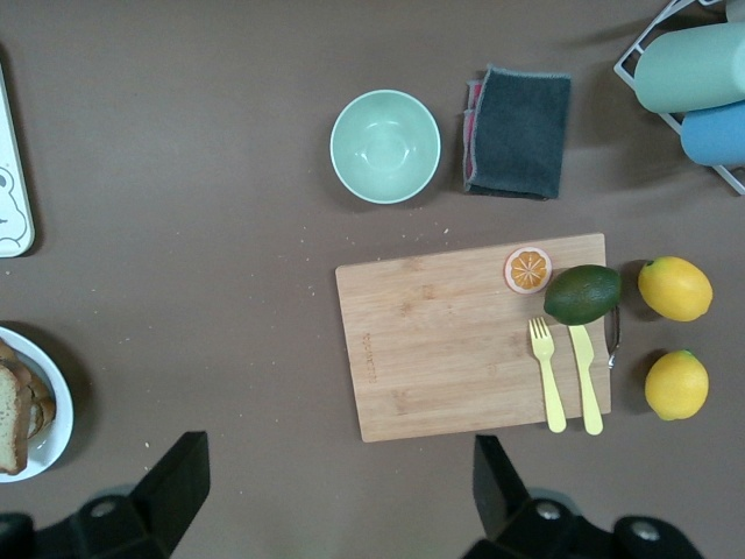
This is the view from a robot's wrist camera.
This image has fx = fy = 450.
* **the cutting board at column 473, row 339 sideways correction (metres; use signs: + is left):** -0.137
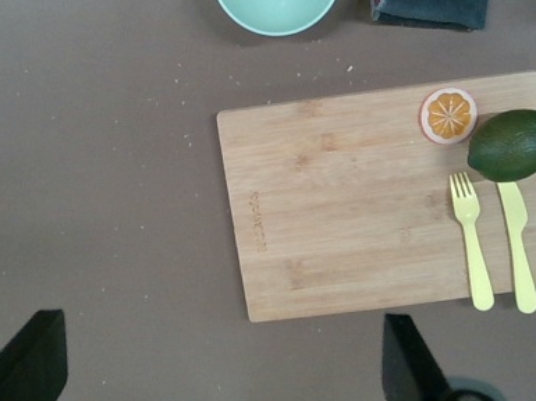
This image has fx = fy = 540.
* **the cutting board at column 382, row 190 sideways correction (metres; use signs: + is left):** -0.136
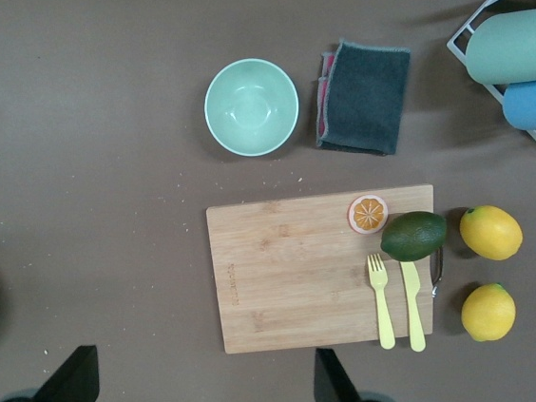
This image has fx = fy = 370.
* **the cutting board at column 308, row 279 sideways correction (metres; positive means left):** -0.126
